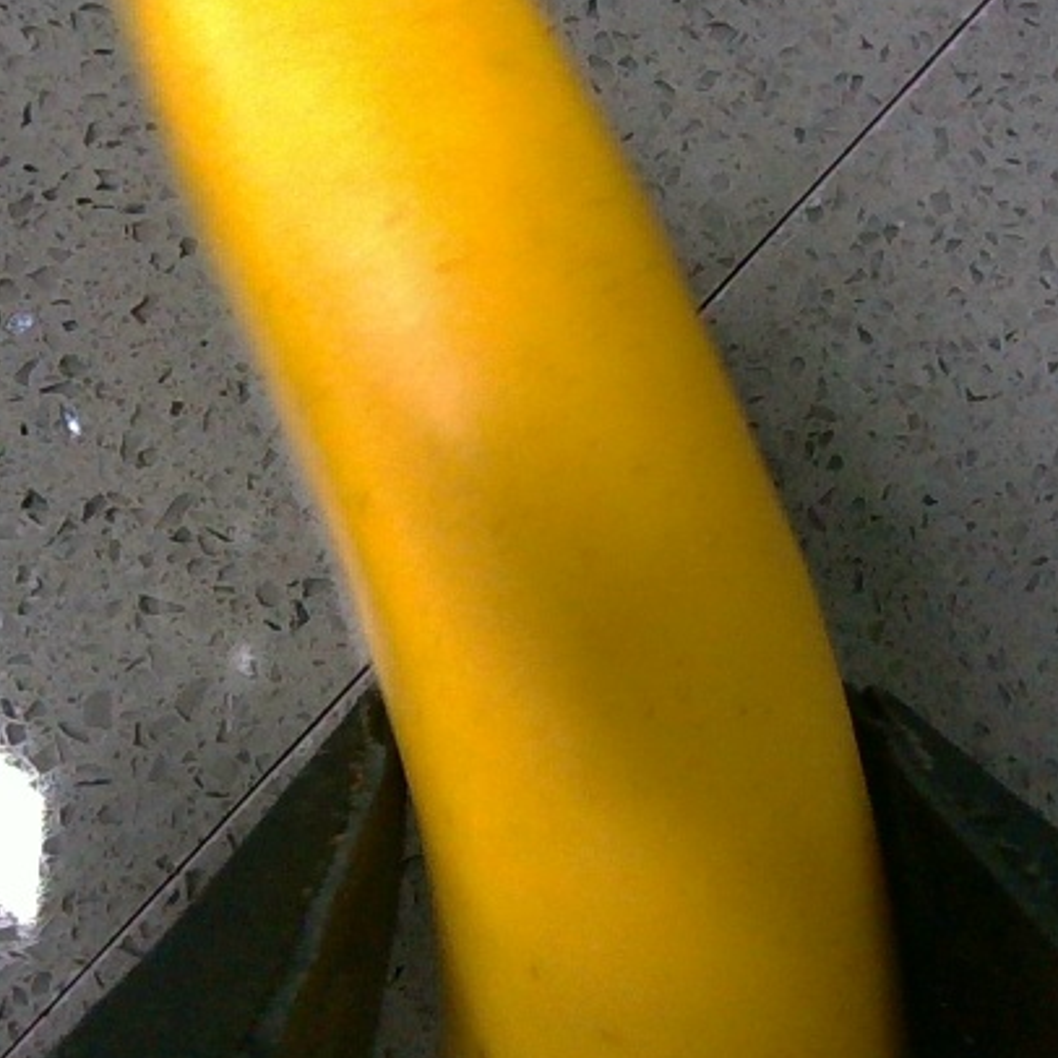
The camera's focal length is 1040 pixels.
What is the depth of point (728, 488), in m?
0.082
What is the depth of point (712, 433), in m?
0.083
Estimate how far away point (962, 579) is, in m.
0.134
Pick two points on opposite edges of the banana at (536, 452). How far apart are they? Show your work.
Actual size ≈ 3.5 cm
Edge pixels: (326, 519), (731, 392)
Apparent size = √((731 - 326)² + (519 - 392)²) = 424 px
